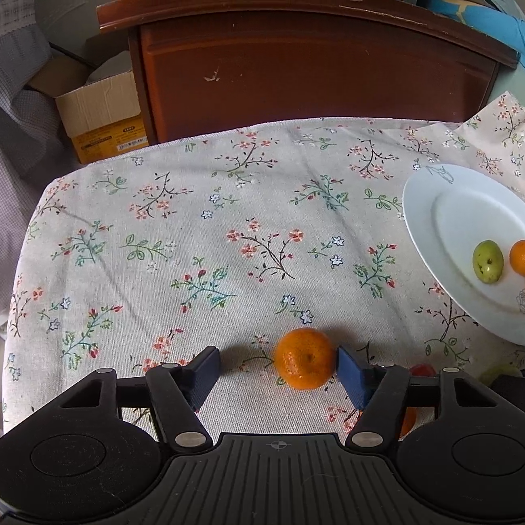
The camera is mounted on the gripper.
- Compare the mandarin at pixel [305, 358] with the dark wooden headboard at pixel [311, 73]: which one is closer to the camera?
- Pretty sure it's the mandarin.
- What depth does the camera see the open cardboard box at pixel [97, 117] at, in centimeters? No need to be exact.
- That's 32 cm.
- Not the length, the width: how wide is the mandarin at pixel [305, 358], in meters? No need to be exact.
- Close to 0.03 m.
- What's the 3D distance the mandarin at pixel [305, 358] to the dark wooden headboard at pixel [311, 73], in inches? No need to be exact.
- It comes to 11 in.
